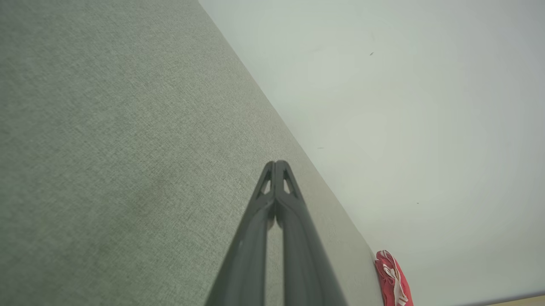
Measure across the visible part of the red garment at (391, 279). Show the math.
Physical span ≈ 6.7 cm
Endpoints: (380, 282), (404, 276)
Span in pixels = √((404 - 380)² + (282 - 276)²) = 25 px
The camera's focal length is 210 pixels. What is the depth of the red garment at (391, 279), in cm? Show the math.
Distance from the camera = focal length × physical span / span in pixels = 210 × 6.7 / 25 = 56.3 cm
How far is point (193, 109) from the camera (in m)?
0.240
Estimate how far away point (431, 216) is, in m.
0.796
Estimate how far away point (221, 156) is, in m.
0.244
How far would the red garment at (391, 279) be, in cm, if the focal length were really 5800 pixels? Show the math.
Distance from the camera = focal length × physical span / span in pixels = 5800 × 6.7 / 25 = 1554.4 cm
